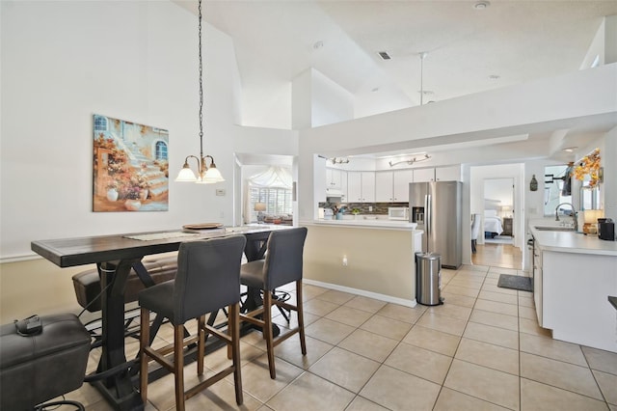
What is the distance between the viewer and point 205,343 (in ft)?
7.67

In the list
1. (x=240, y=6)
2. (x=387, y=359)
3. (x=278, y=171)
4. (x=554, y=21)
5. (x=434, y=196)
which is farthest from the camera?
(x=278, y=171)

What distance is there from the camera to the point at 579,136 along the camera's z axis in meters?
3.24

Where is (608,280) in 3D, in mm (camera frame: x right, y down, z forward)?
(2538, 631, 2316)

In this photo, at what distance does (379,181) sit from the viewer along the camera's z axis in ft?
23.3

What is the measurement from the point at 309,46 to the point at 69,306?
4.19 metres

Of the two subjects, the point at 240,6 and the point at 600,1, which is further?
the point at 240,6

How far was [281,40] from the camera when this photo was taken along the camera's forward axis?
150 inches

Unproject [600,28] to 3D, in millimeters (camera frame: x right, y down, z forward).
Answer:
(2932, -1779, 2756)

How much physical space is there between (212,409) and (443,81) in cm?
512

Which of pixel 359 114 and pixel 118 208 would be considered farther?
pixel 359 114

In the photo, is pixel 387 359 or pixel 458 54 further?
pixel 458 54

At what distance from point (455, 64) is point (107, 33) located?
14.1 ft

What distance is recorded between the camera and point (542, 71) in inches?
150

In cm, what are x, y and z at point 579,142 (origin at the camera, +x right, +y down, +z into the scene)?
(352, -82, 355)

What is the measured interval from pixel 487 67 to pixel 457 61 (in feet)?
1.53

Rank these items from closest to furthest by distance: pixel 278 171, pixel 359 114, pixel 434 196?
pixel 434 196, pixel 359 114, pixel 278 171

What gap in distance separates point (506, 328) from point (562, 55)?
132 inches

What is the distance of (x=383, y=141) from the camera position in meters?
3.58

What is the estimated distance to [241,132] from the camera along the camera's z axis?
13.4 feet

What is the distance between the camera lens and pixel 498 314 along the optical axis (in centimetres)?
317

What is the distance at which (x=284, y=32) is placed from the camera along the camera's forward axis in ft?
12.0

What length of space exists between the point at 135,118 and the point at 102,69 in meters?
0.52
